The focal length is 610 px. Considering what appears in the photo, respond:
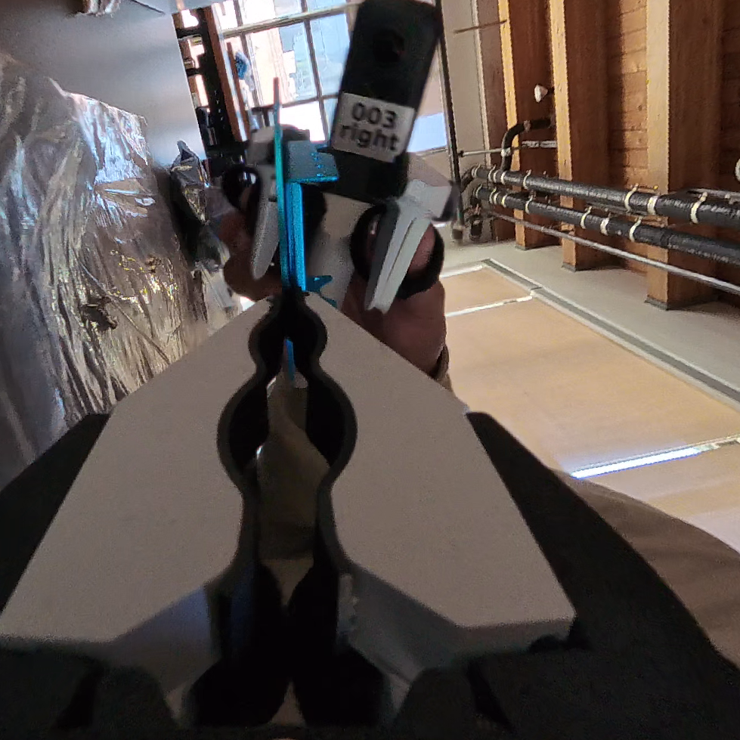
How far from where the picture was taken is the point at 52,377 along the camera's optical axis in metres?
0.153

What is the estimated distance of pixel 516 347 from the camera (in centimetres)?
422.4

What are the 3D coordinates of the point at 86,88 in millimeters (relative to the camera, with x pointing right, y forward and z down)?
(-126, 250, -124)

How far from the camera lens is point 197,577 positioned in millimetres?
68

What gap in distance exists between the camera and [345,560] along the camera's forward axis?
0.239 feet

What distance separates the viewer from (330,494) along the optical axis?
0.082 m

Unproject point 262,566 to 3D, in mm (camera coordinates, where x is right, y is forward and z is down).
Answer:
(-63, 337, 110)

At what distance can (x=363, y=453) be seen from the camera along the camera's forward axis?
0.089 m

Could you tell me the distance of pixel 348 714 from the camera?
0.741ft

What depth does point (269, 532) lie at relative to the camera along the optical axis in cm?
40.7

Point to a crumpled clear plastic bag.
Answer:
(42,243)
